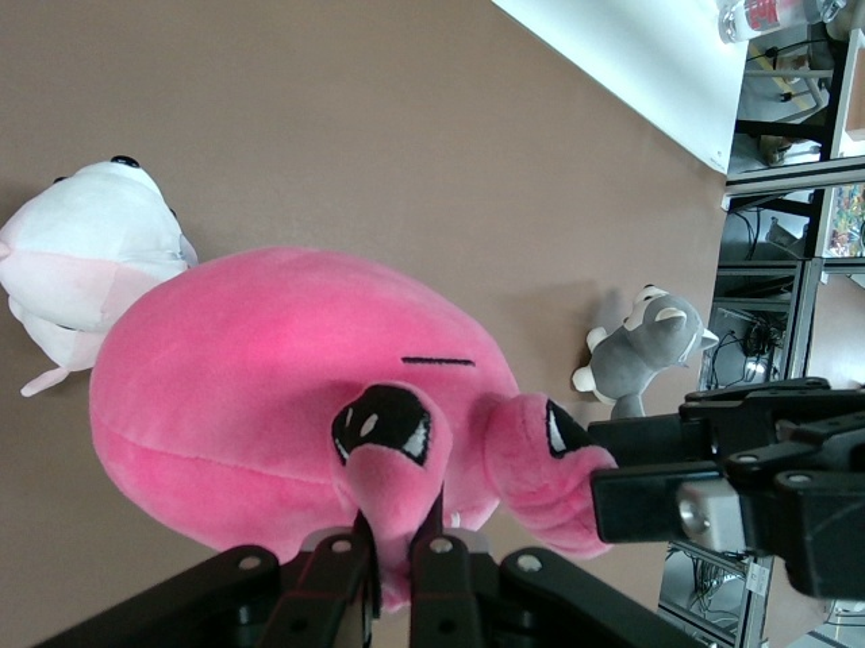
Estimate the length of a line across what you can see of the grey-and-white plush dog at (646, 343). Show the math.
Actual span ~ 19.2 cm
Opposite edges: (594, 395), (688, 303)
Span in pixels = sqrt((688 - 594)**2 + (395 - 303)**2) = 132 px
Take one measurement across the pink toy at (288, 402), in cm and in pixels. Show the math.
Actual span ~ 16.1 cm
Opposite edges: (108, 339), (592, 510)
Span in pixels = sqrt((592 - 108)**2 + (510 - 339)**2) = 513 px
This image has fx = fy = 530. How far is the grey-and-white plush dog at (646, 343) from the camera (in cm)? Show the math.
Distance = focal length * actual span / span in pixels = 530 * 19.2 / 132 = 77.1 cm
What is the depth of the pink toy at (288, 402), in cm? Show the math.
Distance = focal length * actual span / span in pixels = 530 * 16.1 / 513 = 16.6 cm
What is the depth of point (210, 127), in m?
0.481
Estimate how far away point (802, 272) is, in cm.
151.1
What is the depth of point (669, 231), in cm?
97.4
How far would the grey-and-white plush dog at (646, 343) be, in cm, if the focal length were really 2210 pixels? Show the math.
Distance = focal length * actual span / span in pixels = 2210 * 19.2 / 132 = 321.5 cm
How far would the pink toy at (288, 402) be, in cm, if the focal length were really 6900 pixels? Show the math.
Distance = focal length * actual span / span in pixels = 6900 * 16.1 / 513 = 216.5 cm
